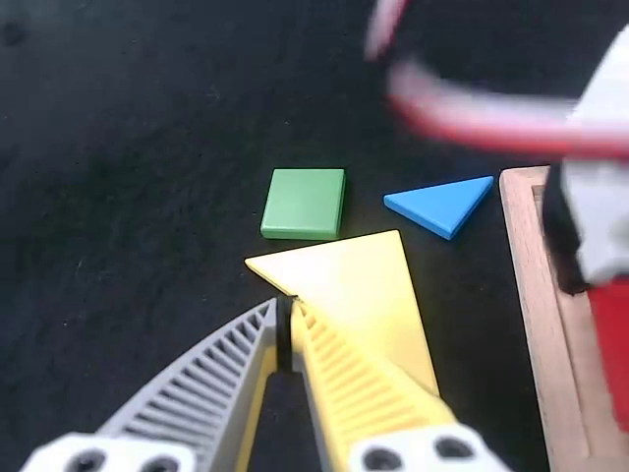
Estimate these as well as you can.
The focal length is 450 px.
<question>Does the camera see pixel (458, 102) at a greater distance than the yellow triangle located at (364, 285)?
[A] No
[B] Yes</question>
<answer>B</answer>
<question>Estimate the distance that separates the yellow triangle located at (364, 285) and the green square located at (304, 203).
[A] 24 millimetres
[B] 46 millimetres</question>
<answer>B</answer>
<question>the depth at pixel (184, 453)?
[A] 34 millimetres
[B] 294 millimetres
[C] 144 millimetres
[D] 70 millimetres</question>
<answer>D</answer>
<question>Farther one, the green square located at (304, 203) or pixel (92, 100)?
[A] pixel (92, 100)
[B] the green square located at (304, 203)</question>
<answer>A</answer>
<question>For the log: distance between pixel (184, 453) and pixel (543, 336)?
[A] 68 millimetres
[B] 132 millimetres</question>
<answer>B</answer>
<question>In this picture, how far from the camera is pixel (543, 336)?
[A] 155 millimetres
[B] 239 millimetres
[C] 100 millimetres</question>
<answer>A</answer>
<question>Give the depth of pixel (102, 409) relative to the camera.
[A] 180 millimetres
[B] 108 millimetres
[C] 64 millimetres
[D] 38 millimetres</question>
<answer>A</answer>
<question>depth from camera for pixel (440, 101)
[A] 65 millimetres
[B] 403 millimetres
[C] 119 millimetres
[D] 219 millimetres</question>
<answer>D</answer>
